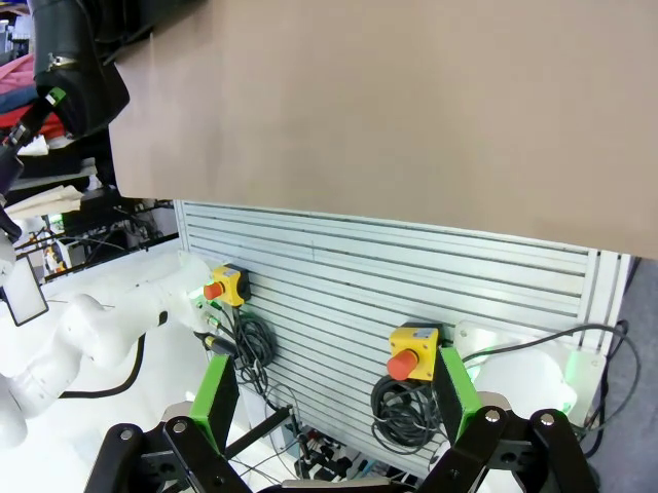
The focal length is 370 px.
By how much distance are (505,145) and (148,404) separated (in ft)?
6.252

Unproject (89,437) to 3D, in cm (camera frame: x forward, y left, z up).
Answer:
(141.9, 118.8, -91.0)

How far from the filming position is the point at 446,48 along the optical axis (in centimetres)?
31.7

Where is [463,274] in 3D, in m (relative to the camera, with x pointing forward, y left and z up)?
(0.529, -0.198, -0.031)

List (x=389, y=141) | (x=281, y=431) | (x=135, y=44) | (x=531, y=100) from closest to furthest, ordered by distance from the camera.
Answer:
(x=531, y=100), (x=389, y=141), (x=135, y=44), (x=281, y=431)

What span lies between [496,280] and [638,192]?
27.2 centimetres

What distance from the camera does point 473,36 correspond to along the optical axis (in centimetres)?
29.6

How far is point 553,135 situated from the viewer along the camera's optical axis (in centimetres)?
28.3

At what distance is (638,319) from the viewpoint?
3.016 feet

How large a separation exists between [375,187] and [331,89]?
0.130 metres

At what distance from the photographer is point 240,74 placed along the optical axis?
0.501 meters

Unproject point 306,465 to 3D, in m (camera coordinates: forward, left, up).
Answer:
(0.824, 0.056, -0.527)

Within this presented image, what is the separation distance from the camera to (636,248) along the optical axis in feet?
0.846

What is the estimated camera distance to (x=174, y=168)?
69.2cm

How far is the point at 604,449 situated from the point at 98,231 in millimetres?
3921

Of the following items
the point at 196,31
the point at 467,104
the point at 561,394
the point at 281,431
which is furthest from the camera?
the point at 281,431

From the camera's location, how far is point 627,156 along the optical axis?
243mm

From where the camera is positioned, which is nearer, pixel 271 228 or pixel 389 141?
pixel 389 141

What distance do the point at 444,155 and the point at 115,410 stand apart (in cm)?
186.4

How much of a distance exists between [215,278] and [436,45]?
2.353 ft

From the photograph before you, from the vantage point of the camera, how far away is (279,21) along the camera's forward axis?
42.6cm

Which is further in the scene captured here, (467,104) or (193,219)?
(193,219)

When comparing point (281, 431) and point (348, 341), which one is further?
point (281, 431)
